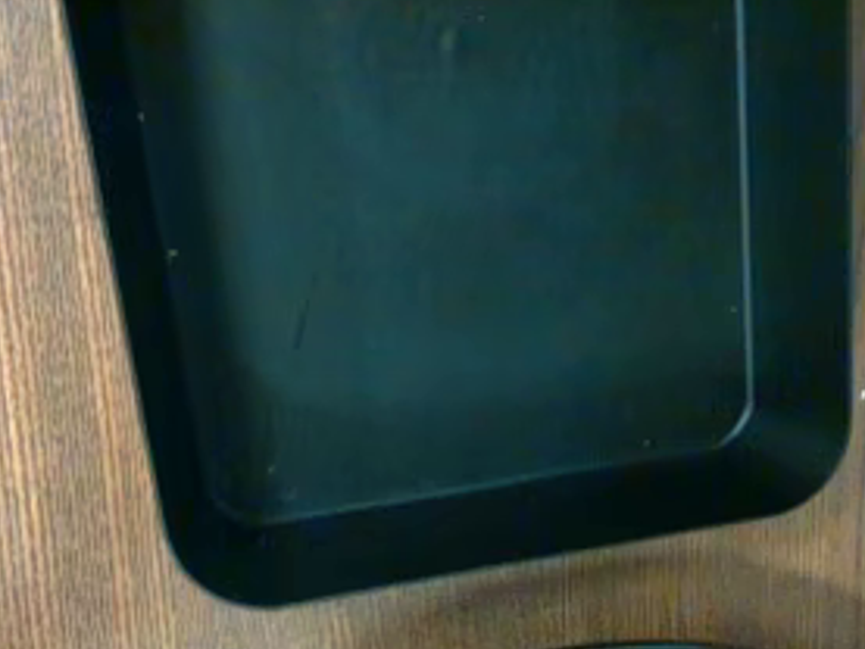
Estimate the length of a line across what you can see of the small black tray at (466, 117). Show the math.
Physical size ≈ 20.1 cm
Edges: (113, 252), (847, 252)
Apparent size = 847 - 113 = 734 px
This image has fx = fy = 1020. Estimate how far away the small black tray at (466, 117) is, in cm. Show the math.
Depth = focal length * physical size / apparent size = 1020 * 20.1 / 734 = 27.9 cm
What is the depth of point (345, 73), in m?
0.27
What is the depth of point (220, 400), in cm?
28.0
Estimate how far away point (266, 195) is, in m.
0.27
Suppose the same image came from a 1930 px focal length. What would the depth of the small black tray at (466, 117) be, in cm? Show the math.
Depth = focal length * physical size / apparent size = 1930 * 20.1 / 734 = 52.9 cm
